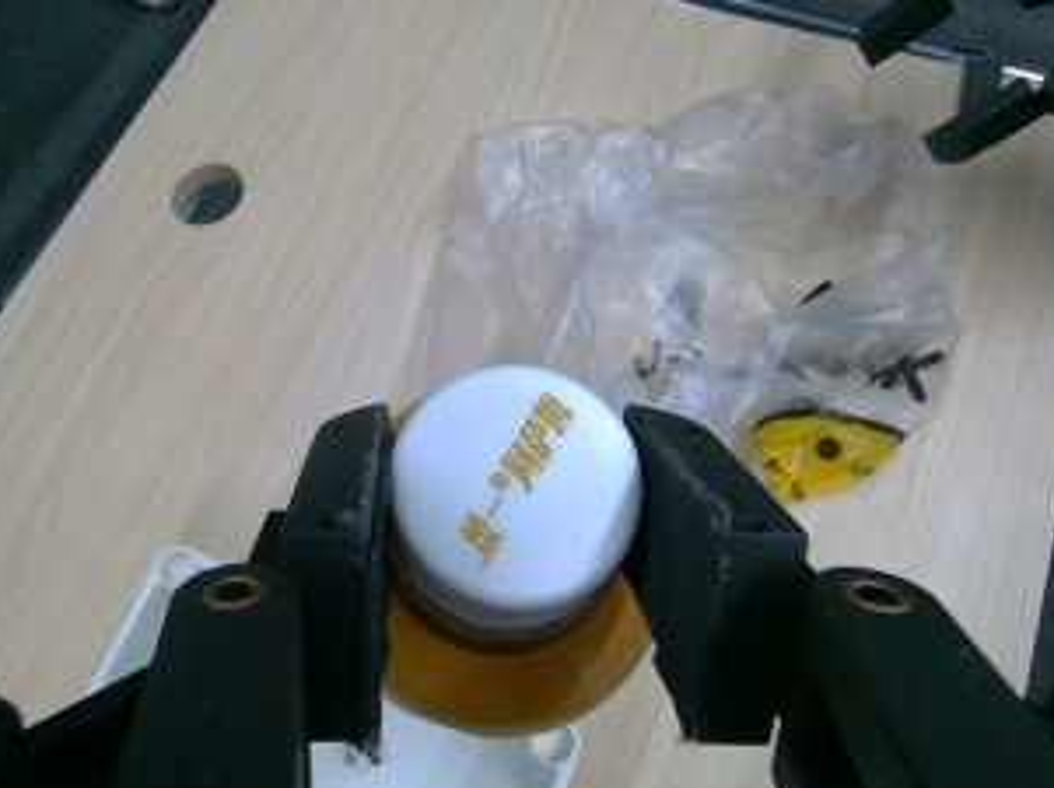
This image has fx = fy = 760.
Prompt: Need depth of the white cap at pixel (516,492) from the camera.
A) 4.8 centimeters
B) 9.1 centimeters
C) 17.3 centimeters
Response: B

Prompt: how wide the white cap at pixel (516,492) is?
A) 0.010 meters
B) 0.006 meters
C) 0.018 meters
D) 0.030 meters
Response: D

